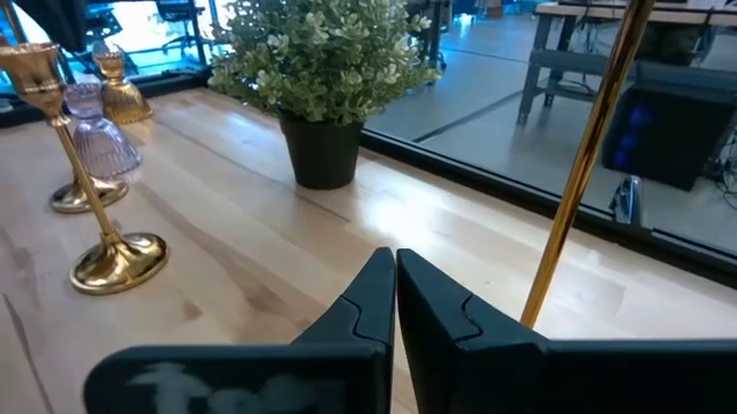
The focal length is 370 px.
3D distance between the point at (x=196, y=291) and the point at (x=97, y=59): 17.7 inches.
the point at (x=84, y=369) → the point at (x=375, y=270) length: 8.7 inches.
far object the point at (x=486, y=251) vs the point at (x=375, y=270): The point at (x=486, y=251).
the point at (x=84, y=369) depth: 8.4 inches.
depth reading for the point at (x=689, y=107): 70.9 inches.
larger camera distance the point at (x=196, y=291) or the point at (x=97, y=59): The point at (x=97, y=59).
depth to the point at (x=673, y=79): 73.0 inches.
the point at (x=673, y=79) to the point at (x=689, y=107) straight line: 6.5 inches.
